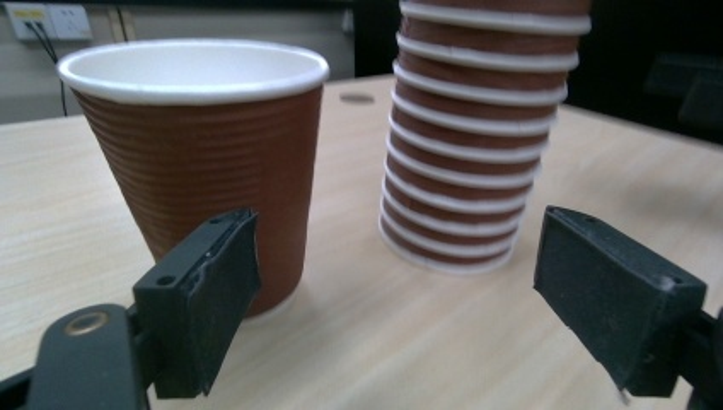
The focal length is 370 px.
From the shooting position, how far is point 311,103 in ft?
0.45

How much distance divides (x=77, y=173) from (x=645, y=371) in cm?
34.5

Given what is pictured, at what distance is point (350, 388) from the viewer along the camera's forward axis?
147mm

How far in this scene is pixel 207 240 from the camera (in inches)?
3.21

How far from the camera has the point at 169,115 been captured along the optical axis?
0.11 meters

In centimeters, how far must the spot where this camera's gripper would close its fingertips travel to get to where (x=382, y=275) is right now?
9.7

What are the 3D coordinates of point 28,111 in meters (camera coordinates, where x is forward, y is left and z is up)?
(1.083, 0.984, 0.276)

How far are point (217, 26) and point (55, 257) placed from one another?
1.32 meters

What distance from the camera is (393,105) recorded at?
203 mm

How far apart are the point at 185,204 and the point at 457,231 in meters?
0.13

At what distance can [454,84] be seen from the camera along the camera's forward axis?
0.16 meters

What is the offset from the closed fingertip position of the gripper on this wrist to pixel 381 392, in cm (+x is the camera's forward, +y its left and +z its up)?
(3.3, 0.2, -6.7)

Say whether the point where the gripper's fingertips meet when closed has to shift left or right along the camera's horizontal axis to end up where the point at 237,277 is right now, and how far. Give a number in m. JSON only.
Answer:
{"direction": "left", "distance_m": 0.039}

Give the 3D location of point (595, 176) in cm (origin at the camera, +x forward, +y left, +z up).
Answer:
(33.8, -21.5, 2.6)

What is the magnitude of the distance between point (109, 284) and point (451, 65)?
0.644 feet

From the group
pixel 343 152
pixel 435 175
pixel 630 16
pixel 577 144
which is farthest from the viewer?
pixel 630 16

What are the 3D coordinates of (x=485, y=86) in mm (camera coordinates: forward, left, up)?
(158, -53, 51)

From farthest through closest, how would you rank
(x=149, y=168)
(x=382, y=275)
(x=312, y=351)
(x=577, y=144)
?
(x=577, y=144)
(x=382, y=275)
(x=312, y=351)
(x=149, y=168)

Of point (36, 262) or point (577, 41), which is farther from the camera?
point (36, 262)

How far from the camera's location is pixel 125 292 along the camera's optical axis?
0.18 metres

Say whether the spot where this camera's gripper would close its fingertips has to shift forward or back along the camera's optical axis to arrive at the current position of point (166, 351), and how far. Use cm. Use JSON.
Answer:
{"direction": "back", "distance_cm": 4.6}

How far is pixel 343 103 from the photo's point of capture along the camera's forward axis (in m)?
0.49

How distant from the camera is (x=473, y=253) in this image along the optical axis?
0.20 meters

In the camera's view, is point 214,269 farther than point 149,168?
No

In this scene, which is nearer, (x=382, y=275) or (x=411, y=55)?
(x=411, y=55)

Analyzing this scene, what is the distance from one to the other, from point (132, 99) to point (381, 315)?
0.14 metres

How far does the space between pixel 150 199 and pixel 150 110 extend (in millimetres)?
35
